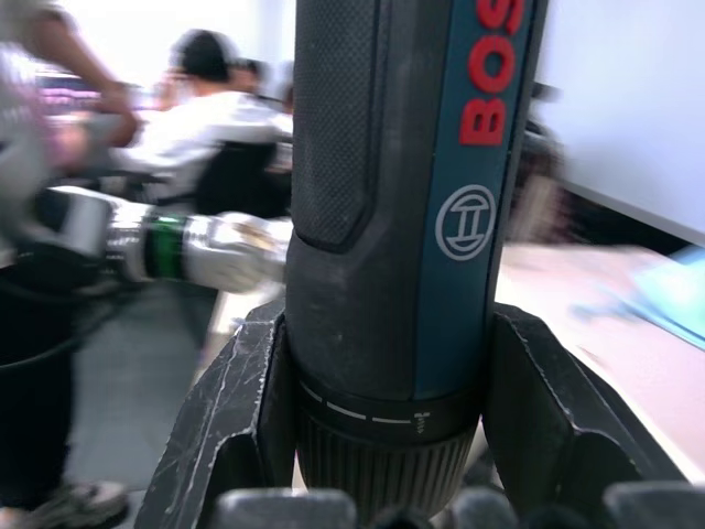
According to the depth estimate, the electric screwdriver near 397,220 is 6.1 cm from the camera.
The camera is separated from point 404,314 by 6.6 cm.
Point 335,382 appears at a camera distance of 7.1 cm.
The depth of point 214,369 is 6.6 cm.
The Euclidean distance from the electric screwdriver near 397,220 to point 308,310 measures 2.1 cm.
